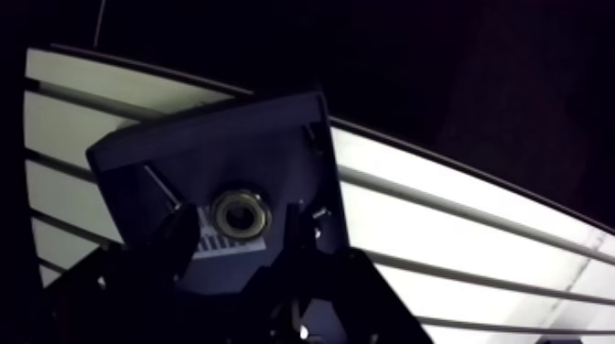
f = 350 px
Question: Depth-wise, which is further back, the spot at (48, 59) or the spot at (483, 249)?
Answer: The spot at (483, 249)

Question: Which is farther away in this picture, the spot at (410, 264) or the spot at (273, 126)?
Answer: The spot at (410, 264)

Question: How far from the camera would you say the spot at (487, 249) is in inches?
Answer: Approximately 8.9 in

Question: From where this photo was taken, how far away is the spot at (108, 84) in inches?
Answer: Approximately 6.8 in

